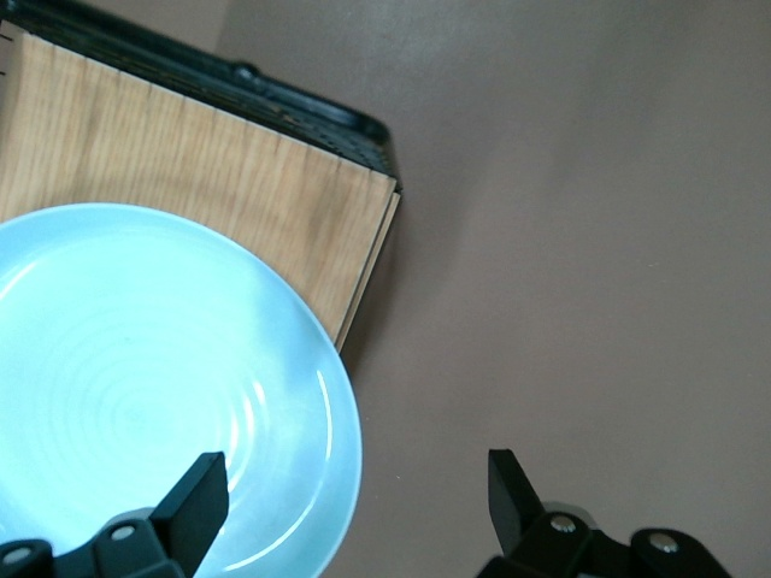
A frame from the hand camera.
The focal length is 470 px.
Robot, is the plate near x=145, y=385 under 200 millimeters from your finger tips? Yes.
